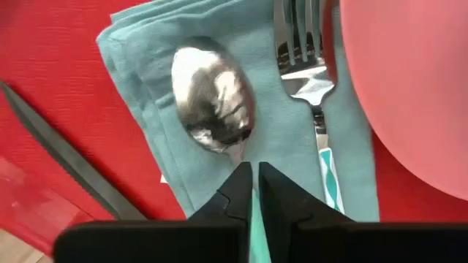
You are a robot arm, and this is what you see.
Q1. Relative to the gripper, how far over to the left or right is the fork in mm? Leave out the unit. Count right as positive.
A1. 23

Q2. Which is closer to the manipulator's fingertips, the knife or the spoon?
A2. spoon

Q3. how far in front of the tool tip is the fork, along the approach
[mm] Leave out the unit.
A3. 25

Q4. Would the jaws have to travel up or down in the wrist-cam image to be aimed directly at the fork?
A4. up

